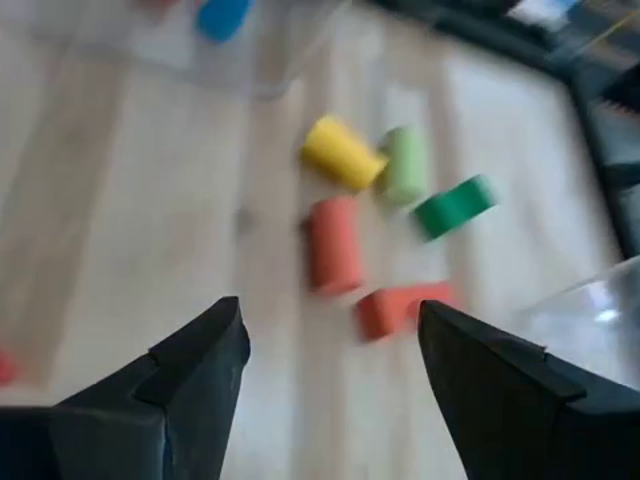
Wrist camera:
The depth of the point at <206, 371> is 7.3 centimetres.
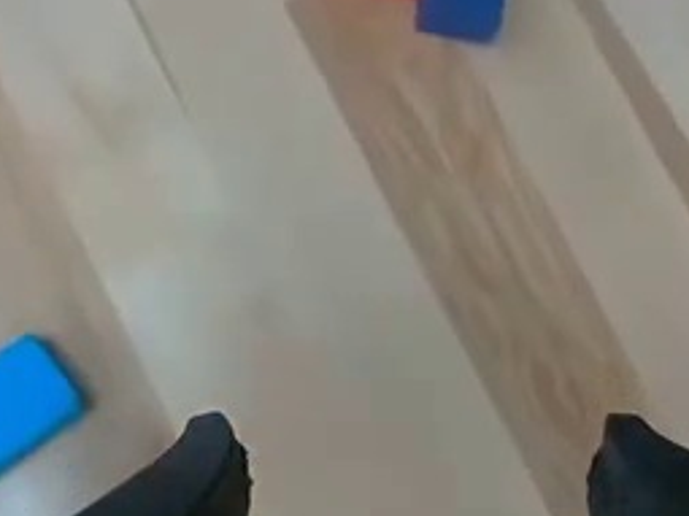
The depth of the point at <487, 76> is 28.3 centimetres.
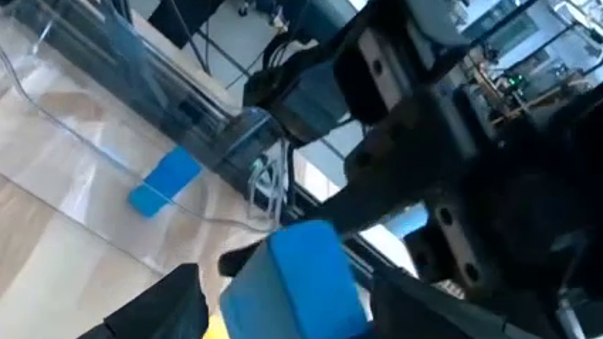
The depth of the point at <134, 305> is 7.8 centimetres.
